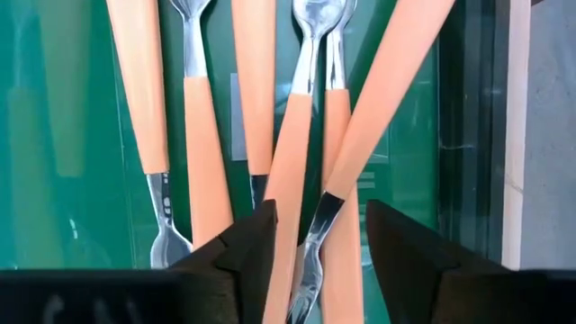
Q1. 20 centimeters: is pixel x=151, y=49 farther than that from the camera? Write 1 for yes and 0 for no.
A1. 0

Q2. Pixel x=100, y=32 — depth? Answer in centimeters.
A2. Roughly 13.2 centimeters.

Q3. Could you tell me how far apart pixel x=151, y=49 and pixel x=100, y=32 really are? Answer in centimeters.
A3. Roughly 3.7 centimeters.

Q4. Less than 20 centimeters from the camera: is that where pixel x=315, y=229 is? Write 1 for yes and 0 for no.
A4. 1

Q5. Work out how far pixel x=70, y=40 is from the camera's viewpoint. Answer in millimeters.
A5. Roughly 133 millimeters.

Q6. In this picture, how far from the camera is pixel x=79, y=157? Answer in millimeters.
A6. Roughly 137 millimeters.

